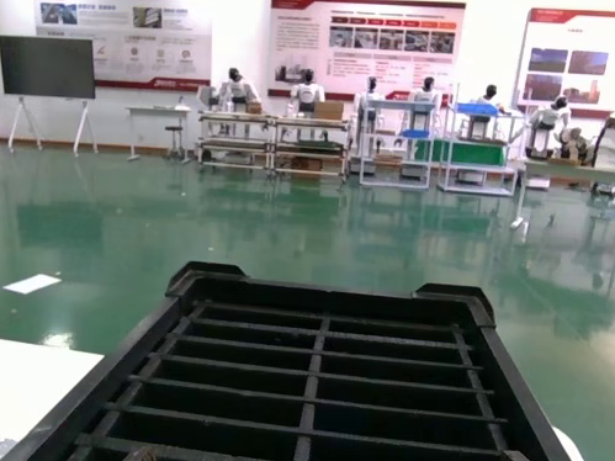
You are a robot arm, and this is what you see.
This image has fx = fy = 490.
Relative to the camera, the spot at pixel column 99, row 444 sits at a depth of 0.31 m.
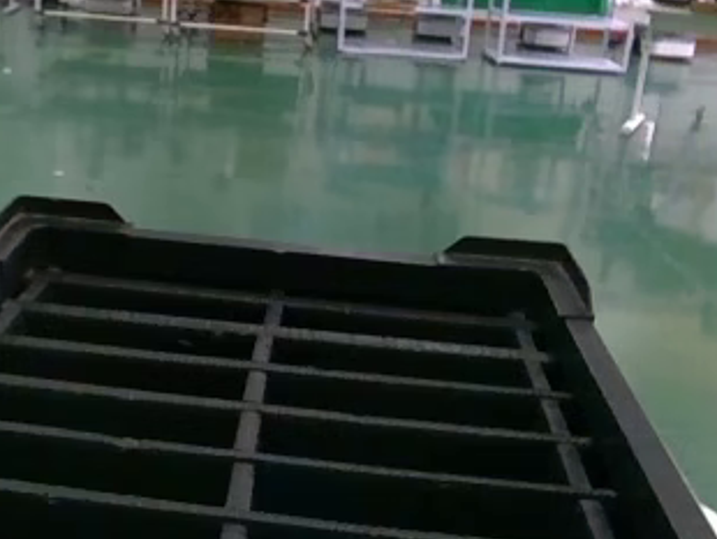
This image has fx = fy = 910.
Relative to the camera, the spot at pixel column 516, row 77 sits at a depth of 5.52 m.
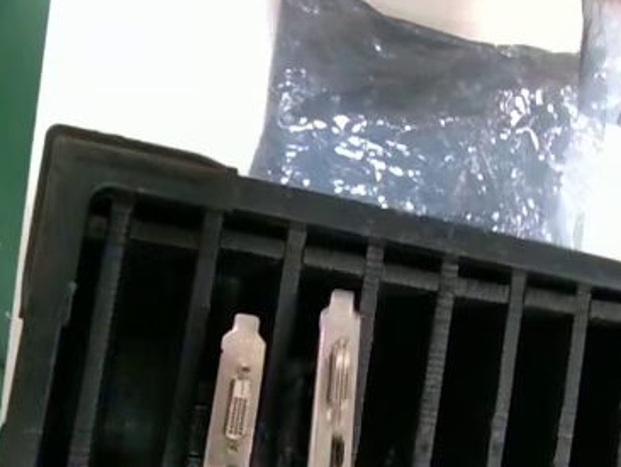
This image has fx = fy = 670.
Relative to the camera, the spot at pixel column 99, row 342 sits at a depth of 0.27 m.
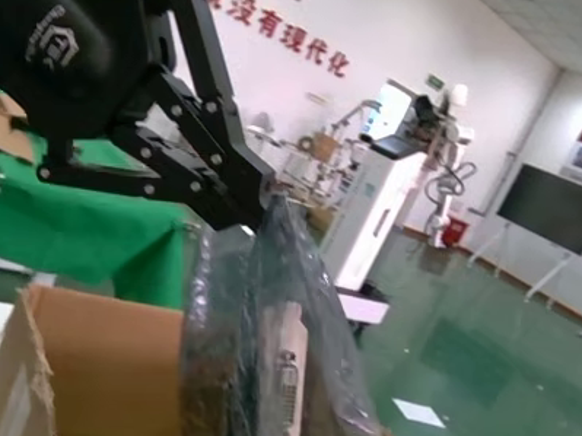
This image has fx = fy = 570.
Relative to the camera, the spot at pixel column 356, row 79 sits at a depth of 6.60 m.
